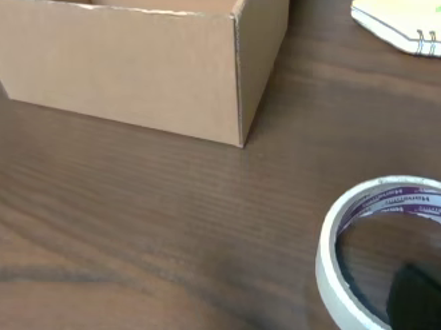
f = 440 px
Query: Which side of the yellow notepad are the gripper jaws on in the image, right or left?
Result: left
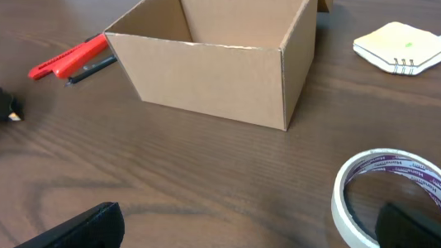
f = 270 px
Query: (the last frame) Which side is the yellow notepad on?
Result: right
